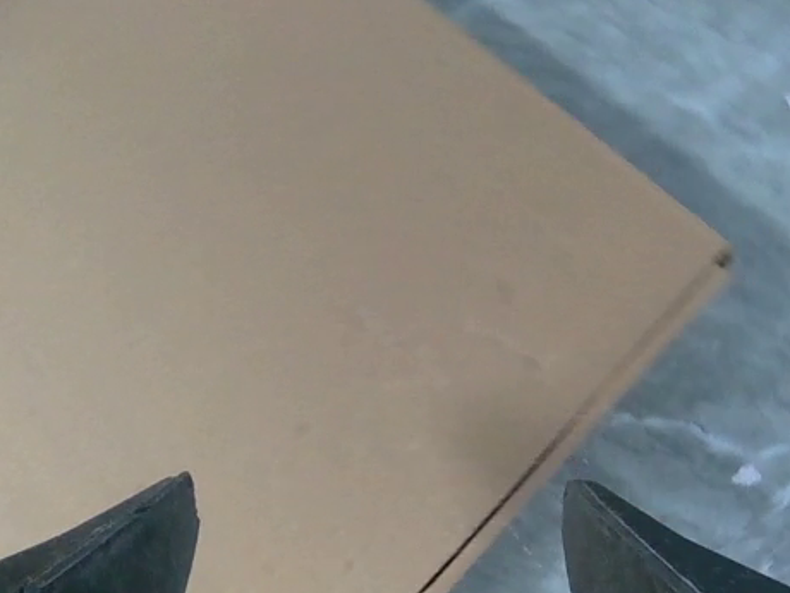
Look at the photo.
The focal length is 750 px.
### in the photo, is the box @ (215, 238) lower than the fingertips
No.

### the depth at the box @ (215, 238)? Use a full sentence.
From the viewpoint of this photo, the box @ (215, 238) is 9.4 in away.

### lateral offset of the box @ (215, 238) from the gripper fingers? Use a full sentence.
Measured sideways from the fingers, the position of the box @ (215, 238) is 2.2 in left.

